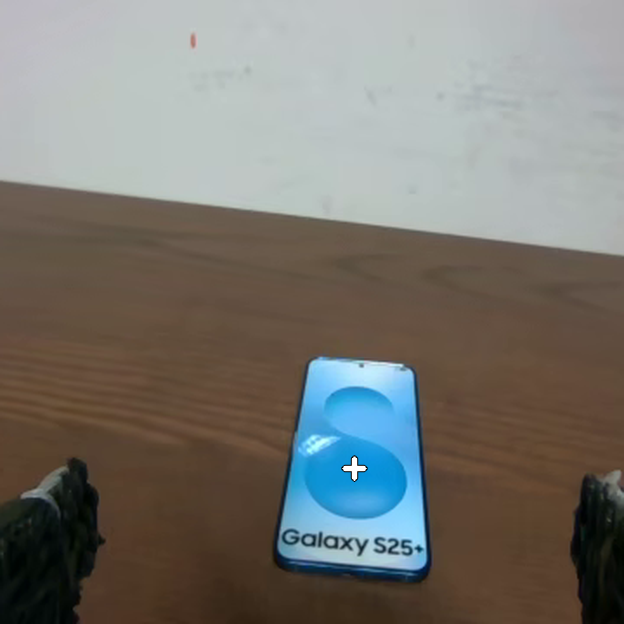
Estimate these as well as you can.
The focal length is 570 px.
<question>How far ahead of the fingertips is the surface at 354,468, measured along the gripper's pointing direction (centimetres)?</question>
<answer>16.9 centimetres</answer>
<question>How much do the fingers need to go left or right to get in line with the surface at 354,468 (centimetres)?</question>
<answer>0.7 centimetres to the right</answer>
